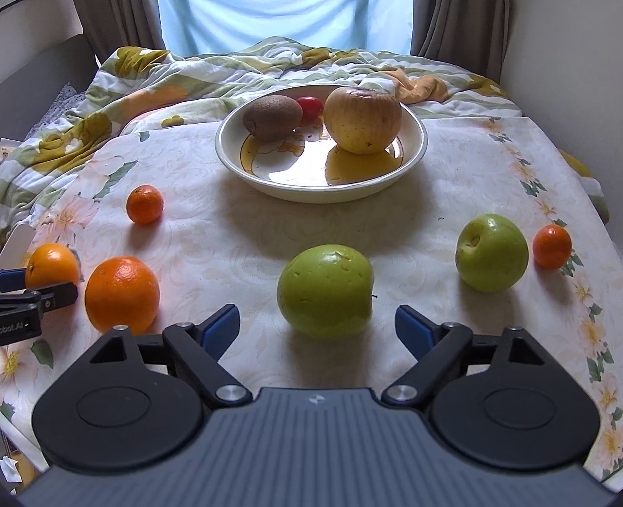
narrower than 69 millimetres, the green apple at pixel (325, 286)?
yes

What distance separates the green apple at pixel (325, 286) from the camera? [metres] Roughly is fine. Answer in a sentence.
From the viewpoint of this photo, the green apple at pixel (325, 286) is 0.14 metres away.

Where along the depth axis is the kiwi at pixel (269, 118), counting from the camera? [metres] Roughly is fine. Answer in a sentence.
In camera coordinates, the kiwi at pixel (269, 118) has a depth of 0.26 metres.

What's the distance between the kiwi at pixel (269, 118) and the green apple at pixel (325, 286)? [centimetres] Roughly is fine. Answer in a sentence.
Measured in 3D, the distance from the kiwi at pixel (269, 118) to the green apple at pixel (325, 286) is 19 centimetres.

